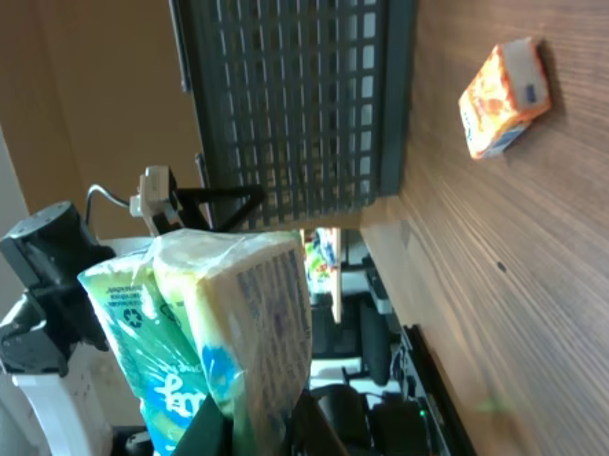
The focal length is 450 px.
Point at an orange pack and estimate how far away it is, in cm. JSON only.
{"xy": [506, 98], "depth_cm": 28.4}
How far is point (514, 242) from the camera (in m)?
0.343
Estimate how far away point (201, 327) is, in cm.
7.2
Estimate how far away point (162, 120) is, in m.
0.868
